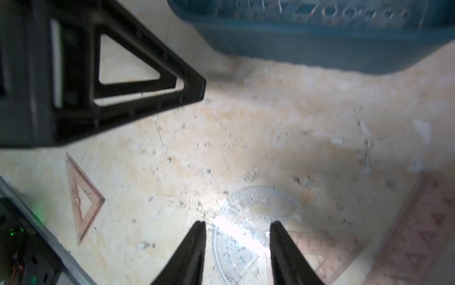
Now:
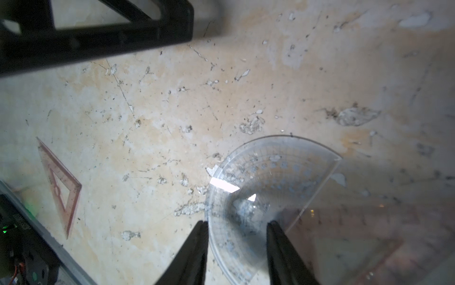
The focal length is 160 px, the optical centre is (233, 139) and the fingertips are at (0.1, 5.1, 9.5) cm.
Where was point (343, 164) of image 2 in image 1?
[300, 209]
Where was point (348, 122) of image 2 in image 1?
[304, 186]
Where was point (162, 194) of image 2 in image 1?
[180, 215]
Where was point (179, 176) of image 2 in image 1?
[195, 203]
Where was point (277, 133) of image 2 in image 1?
[265, 184]
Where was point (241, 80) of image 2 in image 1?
[247, 148]
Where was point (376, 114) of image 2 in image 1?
[318, 184]
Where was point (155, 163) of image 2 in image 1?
[178, 191]
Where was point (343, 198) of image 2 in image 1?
[299, 229]
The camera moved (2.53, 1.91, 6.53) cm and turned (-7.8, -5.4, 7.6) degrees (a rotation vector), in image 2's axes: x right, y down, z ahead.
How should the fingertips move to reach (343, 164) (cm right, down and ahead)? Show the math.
Same point in image 1: (300, 209)
Lens distortion: small
Corrected for the turn = (300, 209) rotated by (7.8, 5.4, -7.6) degrees = (322, 177)
Shift in x = 322 - 343 = -21 px
Pixels from centre = 322 - 233 = 89 px
Depth = (focal length × move right - pixels from centre × move ahead) / shift = (160 × 2.53 - 89 × 6.53) / (-21) = (404.8 - 581.17) / (-21) = -176.37 / (-21) = 8.4 cm
Right of the camera = (x - centre x) × depth / focal length = (343 - 233) × 8.4 / 160 = 5.8 cm
Down from the camera = (y - centre y) × depth / focal length = (164 - 139) × 8.4 / 160 = 1.3 cm
Offset = (right, down, depth) - fingertips = (5.8, 1.3, 8.4) - (0.1, 5.1, 9.5) = (5.7, -3.8, -1.1) cm
Is that point where the fingertips would close? no
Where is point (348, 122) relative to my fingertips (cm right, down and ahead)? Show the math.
Same point in image 1: (304, 186)
Lens distortion: small, but non-square pixels can throw off triangulation
Depth ≈ 8.3 cm
Right of the camera = (x - centre x) × depth / focal length = (348 - 233) × 8.3 / 160 = 6.0 cm
Down from the camera = (y - centre y) × depth / focal length = (122 - 139) × 8.3 / 160 = -0.9 cm
Offset = (right, down, depth) - fingertips = (6.0, -0.9, 8.3) - (0.1, 5.1, 9.5) = (5.9, -6.0, -1.2) cm
Is that point where the fingertips would close? no
